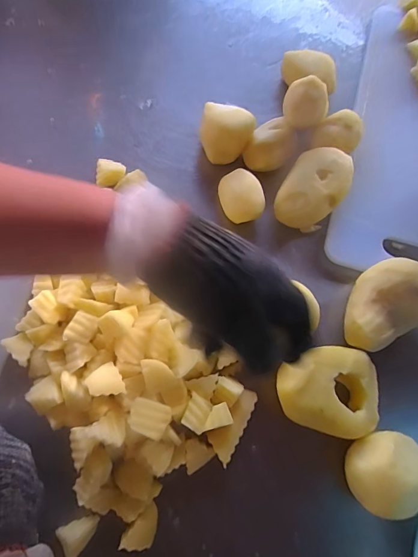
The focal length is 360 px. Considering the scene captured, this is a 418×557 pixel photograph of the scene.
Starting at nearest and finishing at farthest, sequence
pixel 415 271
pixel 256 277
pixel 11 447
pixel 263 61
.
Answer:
1. pixel 256 277
2. pixel 11 447
3. pixel 415 271
4. pixel 263 61

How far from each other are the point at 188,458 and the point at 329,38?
1.818 ft

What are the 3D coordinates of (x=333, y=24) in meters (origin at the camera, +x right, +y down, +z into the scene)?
(0.174, -0.353, 0.508)

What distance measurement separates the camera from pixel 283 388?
1.090 feet

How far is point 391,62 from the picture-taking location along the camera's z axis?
1.594 ft

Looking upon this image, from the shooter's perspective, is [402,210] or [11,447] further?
[402,210]

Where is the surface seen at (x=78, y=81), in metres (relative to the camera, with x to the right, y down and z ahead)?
(-0.174, -0.265, 0.489)

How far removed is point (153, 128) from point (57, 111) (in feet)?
0.429

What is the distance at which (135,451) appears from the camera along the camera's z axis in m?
0.329

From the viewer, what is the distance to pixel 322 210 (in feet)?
1.278

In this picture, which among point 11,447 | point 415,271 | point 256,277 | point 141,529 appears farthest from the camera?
point 415,271

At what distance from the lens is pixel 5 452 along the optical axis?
0.919ft

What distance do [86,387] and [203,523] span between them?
16.6cm

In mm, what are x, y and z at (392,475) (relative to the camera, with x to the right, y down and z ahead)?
(153, 165, 304)

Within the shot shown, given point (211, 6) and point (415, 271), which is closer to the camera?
point (415, 271)

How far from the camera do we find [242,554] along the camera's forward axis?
1.072ft

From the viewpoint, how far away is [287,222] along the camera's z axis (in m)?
0.406

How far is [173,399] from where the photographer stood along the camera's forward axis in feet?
1.096

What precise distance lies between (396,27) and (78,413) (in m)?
0.615

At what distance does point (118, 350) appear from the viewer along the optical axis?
1.038ft

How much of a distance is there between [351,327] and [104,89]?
42.8 centimetres

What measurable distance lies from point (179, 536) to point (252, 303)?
263 mm

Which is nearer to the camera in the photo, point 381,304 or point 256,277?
point 256,277
